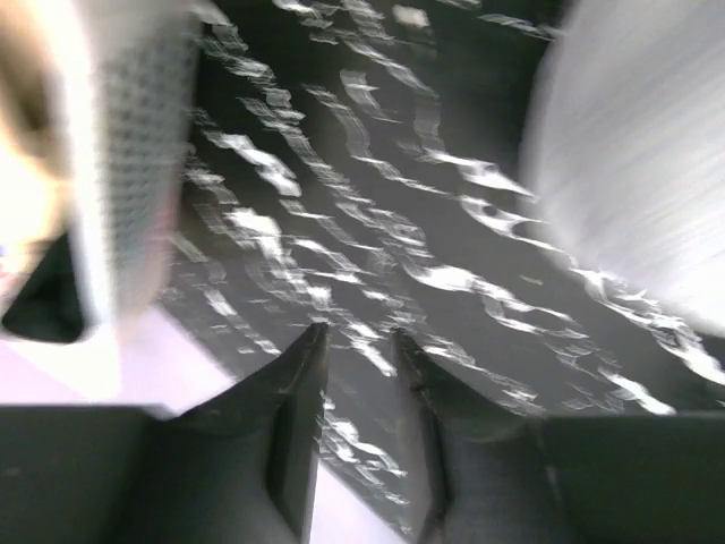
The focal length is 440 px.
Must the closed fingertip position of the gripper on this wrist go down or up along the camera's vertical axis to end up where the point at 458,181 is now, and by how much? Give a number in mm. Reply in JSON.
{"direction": "up", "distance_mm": 61}

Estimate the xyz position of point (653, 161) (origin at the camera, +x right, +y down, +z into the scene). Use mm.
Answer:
(99, -39, 149)

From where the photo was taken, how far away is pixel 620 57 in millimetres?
139

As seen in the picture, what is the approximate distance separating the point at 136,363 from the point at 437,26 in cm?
45.6

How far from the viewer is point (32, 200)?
0.18 m

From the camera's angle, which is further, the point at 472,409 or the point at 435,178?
the point at 435,178

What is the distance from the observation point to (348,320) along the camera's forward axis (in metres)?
0.30

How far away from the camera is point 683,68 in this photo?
13.2 cm

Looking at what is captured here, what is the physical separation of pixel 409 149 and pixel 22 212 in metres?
0.17

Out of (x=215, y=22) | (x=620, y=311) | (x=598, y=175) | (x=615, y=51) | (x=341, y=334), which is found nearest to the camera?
(x=615, y=51)

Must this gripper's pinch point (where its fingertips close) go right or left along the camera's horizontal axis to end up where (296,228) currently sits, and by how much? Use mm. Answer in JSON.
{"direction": "left", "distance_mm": 41}

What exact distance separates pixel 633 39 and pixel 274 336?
0.31 metres

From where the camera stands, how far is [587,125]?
0.15 meters

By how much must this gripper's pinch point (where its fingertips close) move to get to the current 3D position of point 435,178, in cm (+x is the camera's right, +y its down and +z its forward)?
(3.4, -6.4, 5.2)

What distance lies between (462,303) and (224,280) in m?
0.21

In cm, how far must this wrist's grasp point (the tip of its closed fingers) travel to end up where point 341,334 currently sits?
16.7

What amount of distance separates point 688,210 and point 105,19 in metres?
0.22

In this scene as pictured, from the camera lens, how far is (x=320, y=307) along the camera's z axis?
1.016ft

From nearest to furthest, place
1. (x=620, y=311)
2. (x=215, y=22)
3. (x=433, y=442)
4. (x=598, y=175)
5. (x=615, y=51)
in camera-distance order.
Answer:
1. (x=433, y=442)
2. (x=615, y=51)
3. (x=598, y=175)
4. (x=620, y=311)
5. (x=215, y=22)

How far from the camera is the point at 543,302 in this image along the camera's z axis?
20.5 centimetres

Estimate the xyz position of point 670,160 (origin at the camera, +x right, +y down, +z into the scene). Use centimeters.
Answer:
(10.3, -3.9, 14.6)

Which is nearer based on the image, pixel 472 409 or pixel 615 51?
pixel 472 409

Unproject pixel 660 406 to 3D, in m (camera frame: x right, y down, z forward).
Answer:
(0.137, 0.060, 0.201)

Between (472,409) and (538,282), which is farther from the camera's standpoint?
(538,282)

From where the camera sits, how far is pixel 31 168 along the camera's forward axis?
164 mm

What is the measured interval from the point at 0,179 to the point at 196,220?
0.16 metres

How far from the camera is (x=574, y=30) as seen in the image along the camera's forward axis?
14.1 centimetres
